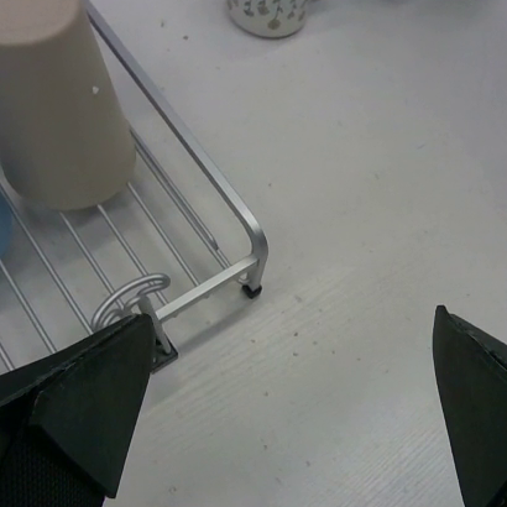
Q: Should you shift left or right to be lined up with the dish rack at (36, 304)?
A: Left
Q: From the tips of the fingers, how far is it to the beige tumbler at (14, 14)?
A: 20.5 cm
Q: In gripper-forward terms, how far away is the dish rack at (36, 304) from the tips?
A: 12.4 cm
